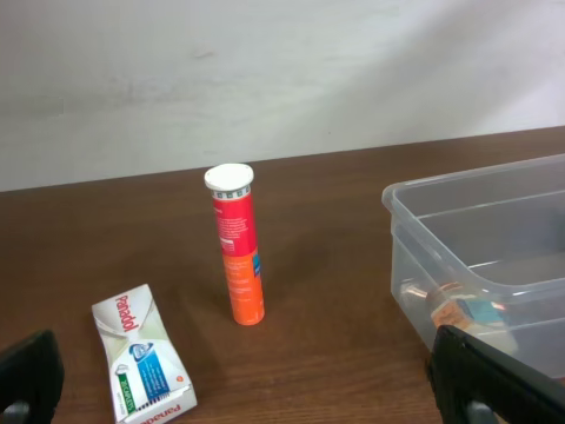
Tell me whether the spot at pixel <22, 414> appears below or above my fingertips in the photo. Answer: The spot at pixel <22, 414> appears below the fingertips in the photo.
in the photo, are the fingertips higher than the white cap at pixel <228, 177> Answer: No.
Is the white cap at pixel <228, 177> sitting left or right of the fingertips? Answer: Left, judging by the image.
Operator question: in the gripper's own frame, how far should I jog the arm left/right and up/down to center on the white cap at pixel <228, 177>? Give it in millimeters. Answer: Go 14 mm left and 23 mm down.
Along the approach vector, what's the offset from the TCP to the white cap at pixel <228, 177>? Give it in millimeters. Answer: About 180 mm, forward only.
